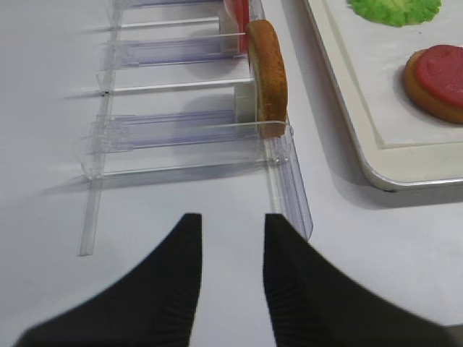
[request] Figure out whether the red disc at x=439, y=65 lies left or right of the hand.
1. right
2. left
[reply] 1
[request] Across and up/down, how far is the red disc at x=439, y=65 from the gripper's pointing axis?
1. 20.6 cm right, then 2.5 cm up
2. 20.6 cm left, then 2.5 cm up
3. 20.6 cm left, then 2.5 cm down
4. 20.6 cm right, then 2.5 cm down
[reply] 1
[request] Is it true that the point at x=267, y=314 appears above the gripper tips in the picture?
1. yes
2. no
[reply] 2
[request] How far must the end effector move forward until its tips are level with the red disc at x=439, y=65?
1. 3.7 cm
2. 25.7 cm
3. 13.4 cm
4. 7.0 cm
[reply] 2
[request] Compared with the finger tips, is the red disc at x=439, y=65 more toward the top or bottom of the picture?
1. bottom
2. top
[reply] 2
